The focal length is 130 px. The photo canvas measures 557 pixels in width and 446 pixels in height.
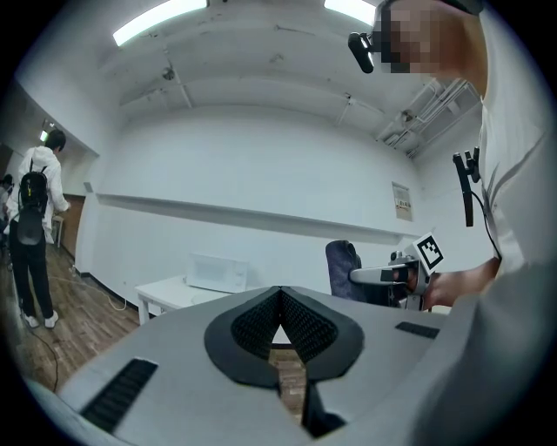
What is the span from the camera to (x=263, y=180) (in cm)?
135.5

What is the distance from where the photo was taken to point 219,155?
4.492ft

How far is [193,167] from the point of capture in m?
1.310

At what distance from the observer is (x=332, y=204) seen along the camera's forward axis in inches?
54.48

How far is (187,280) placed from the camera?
2.752 feet

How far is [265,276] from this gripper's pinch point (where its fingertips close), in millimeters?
1320

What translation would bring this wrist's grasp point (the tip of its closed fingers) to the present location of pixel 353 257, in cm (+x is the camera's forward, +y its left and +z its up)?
(12.0, -13.6, -1.4)

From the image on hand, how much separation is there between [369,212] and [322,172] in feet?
2.468

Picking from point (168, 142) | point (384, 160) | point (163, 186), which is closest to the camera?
point (163, 186)

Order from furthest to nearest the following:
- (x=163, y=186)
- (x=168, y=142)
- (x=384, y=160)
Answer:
(x=384, y=160)
(x=168, y=142)
(x=163, y=186)

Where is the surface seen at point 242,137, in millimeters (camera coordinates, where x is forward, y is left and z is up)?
(1448, 463, 1076)

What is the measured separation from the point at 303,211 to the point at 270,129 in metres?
1.184

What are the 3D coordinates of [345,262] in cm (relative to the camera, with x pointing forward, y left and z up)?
(22.5, -12.3, -7.5)

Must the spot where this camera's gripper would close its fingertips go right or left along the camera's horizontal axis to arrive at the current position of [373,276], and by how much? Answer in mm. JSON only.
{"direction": "right", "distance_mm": 154}

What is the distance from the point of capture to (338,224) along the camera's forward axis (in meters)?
1.406

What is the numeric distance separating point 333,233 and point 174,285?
5.383ft

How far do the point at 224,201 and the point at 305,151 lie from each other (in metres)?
1.130

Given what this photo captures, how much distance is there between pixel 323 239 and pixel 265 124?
1.687 m

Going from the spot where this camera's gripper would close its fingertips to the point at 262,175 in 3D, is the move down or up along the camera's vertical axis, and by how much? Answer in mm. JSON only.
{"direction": "up", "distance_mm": 564}

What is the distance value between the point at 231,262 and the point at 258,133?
1545mm

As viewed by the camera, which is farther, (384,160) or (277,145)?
(384,160)

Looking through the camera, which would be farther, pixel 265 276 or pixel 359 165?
pixel 359 165

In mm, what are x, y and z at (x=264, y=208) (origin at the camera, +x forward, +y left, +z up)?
(1295, 150, 141)

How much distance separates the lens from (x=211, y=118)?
147.7 cm

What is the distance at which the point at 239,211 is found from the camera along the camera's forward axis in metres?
1.375

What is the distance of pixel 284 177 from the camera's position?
4.556ft
